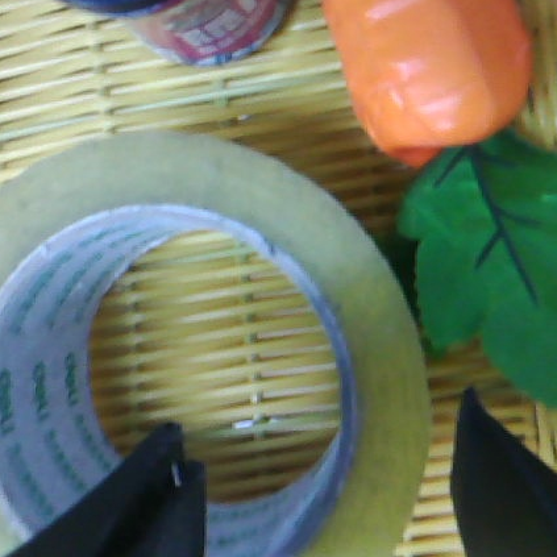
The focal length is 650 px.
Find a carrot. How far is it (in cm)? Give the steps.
Pixel: (436, 59)
Edge pixels: (345, 77), (530, 77)
Size in pixels = 530 − 345 = 185 px
True size ≈ 4.0 cm
Depth = focal length × true size ÷ size in pixels = 650 × 4.0 ÷ 185 = 14.1 cm
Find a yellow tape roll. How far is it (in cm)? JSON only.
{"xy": [17, 287], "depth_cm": 13.6}
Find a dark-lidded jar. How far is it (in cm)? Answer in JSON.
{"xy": [196, 26], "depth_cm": 14.1}
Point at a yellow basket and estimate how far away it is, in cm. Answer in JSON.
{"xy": [26, 77], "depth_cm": 18.4}
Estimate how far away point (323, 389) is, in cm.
18.3
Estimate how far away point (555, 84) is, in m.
0.150
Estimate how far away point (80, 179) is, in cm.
13.3
